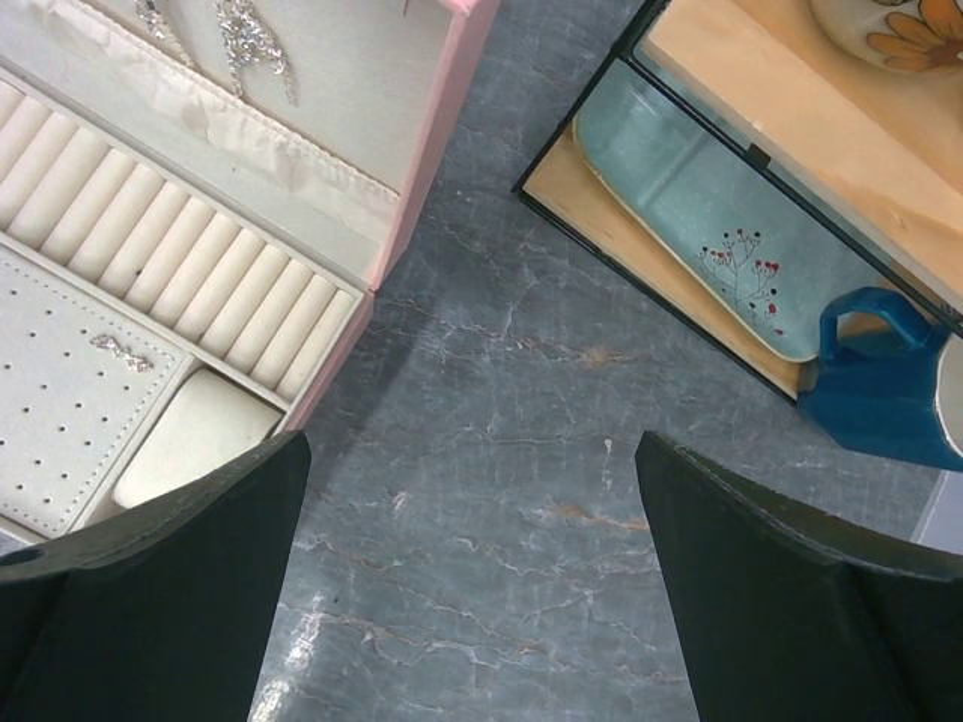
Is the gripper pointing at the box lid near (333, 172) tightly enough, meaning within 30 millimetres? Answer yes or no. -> no
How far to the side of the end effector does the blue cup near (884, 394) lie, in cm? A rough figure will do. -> 21 centimetres to the right
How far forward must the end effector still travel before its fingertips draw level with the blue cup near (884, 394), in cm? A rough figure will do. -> ~10 centimetres
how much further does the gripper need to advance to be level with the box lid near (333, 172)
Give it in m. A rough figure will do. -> ~0.13 metres
